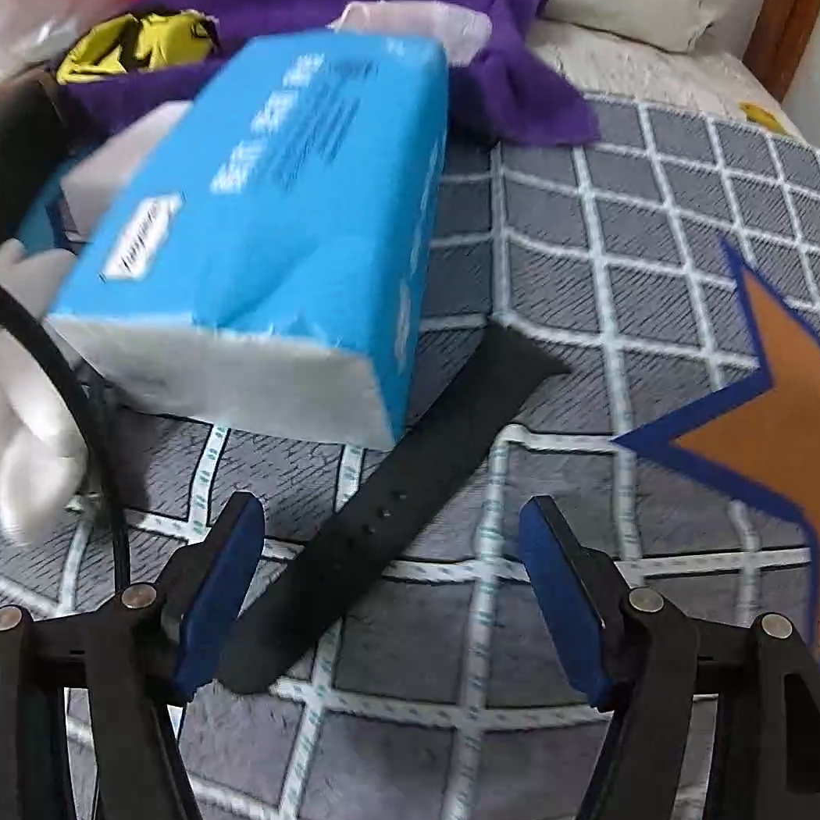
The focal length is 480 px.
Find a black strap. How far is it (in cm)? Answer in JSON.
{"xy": [443, 448], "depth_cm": 13.3}
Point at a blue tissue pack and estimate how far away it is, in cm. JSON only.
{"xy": [248, 286], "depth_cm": 9.6}
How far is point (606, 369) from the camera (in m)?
0.15
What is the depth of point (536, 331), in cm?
15.4
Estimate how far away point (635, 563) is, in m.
0.11
